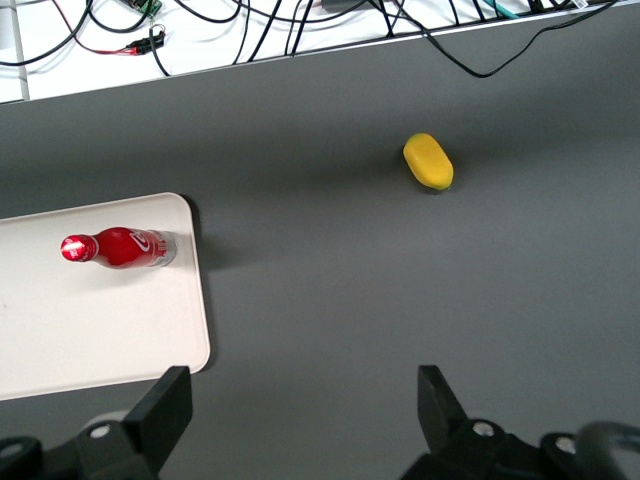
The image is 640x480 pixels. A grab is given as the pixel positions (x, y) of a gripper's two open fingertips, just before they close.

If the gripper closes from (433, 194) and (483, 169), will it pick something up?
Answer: No

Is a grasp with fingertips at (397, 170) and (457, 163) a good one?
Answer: Yes

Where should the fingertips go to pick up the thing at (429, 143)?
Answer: [[413, 190], [439, 140]]

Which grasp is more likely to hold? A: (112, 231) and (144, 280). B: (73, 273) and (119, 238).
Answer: B

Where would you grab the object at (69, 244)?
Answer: [[84, 214], [113, 274]]

